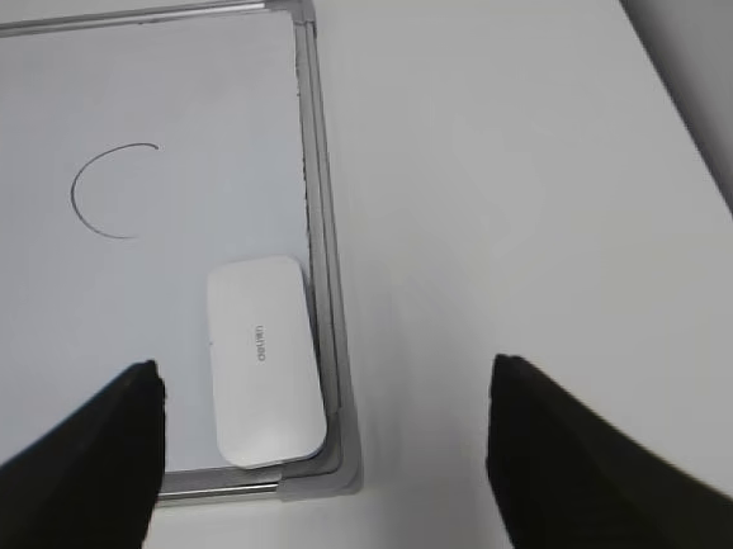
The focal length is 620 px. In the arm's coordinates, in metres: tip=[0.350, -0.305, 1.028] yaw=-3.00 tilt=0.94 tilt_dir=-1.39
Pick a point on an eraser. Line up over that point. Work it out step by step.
Eraser: at (261, 360)
Going straight down, the gripper lands at: (339, 537)
Error right in the picture ≈ -0.040 m
Error up in the picture ≈ 0.088 m
Picture right, in the arm's axes = (cos(yaw), sin(yaw)) = (cos(-3.00), sin(-3.00)) = (-0.990, -0.141)
Picture up, in the arm's axes = (-sin(yaw), cos(yaw)) = (0.141, -0.990)
Move = error right × picture right + error up × picture up = -0.040 × (-0.990, -0.141) + 0.088 × (0.141, -0.990) = (0.052, -0.081) m
Goal = tip + move = (0.350, -0.305) + (0.052, -0.081) = (0.402, -0.386) m
Length of the move = √(0.052² + (-0.081)²) = 0.096 m
Lined up already (within 0.02 m)? 0.096 ≥ 0.02, so no
